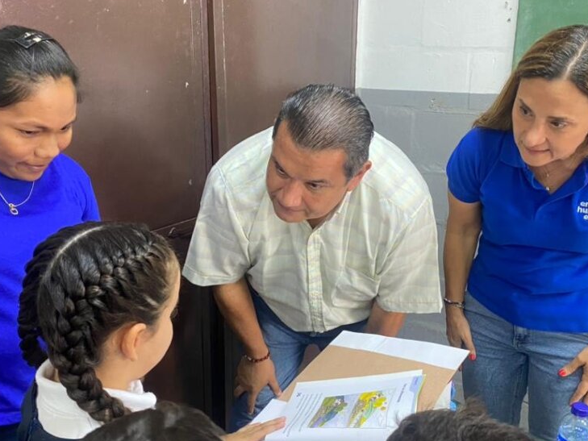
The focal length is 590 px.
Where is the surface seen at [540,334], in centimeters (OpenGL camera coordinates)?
(59, -27, -141)

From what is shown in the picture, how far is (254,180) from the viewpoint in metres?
1.39

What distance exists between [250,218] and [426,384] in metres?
0.56

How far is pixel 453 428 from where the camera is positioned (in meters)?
0.54

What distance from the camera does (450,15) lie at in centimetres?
204

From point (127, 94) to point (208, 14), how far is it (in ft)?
1.17

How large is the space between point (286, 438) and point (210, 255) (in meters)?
0.56

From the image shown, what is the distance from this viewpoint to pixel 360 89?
2295 mm

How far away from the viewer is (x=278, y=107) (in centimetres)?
194

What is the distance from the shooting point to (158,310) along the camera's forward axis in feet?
2.90

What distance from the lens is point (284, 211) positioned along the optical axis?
1.22m

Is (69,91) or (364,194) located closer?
(69,91)

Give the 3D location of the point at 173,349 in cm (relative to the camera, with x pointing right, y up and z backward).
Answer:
(-37, -39, -178)

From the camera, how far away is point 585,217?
1.28 meters

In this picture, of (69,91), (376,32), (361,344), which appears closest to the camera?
(69,91)

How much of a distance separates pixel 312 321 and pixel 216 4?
35.4 inches

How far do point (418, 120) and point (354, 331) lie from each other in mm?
981

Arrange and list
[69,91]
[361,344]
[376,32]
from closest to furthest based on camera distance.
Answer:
[69,91] → [361,344] → [376,32]

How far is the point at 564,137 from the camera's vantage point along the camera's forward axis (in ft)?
3.87

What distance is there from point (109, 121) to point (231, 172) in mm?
323

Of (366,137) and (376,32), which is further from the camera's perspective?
(376,32)

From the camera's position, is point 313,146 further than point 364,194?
No

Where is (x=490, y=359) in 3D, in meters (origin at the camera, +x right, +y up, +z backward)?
(0.50, -0.36, -1.50)
